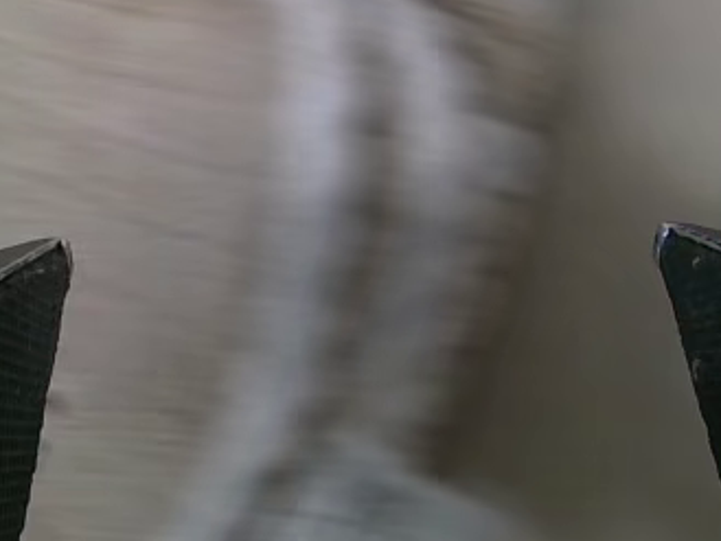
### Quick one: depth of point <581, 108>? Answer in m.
0.122 m

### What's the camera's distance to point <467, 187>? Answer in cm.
11.9 cm

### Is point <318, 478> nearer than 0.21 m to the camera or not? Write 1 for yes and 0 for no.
1

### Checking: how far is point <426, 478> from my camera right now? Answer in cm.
11.5 cm

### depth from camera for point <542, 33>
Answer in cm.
12.6 cm

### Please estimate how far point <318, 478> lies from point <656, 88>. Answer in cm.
7.1 cm

